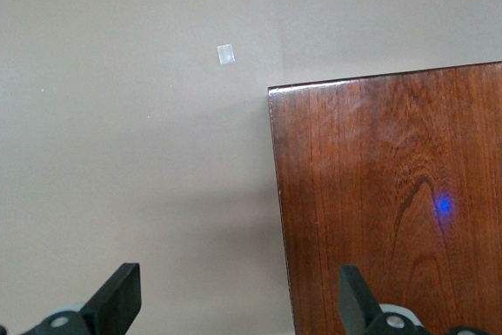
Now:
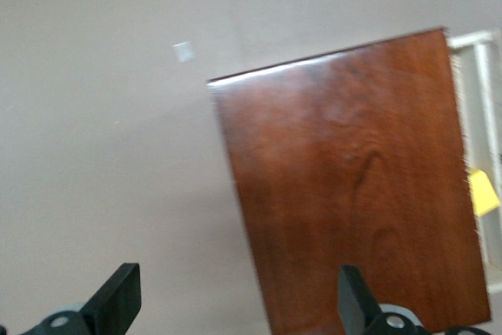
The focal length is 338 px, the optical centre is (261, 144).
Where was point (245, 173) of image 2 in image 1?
[292, 185]
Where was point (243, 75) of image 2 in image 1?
[302, 86]
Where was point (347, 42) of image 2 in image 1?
[389, 63]
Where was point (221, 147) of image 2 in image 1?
[251, 153]
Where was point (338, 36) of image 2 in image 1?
[380, 56]
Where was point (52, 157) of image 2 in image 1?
[79, 145]
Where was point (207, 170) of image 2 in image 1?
[234, 175]
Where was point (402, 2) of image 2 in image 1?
[447, 29]
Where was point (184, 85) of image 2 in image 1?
[221, 87]
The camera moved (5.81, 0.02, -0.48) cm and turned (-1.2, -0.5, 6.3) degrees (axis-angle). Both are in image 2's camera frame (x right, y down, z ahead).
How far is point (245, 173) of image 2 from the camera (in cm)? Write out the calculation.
Same point in image 1: (292, 185)
Lens distortion: small
Corrected for the turn = (292, 185) rotated by (1.2, 0.5, -6.3) degrees = (299, 174)
Shift in x = 299 - 245 = 54 px
Pixels from centre = 299 - 261 = 38 px
Depth = (focal length * move right - pixels from centre * move ahead) / shift = (338 * 5.81 - 38 * (-0.48)) / 54 = (1963.78 - (-18.24)) / 54 = 1982.02 / 54 = 36.7 cm
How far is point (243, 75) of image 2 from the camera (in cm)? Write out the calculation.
Same point in image 1: (302, 86)
Lens distortion: small
Corrected for the turn = (302, 86) rotated by (1.2, 0.5, -6.3) degrees = (298, 74)
Shift in x = 298 - 243 = 55 px
Pixels from centre = 298 - 261 = 37 px
Depth = (focal length * move right - pixels from centre * move ahead) / shift = (338 * 5.81 - 37 * (-0.48)) / 55 = (1963.78 - (-17.76)) / 55 = 1981.54 / 55 = 36.0 cm
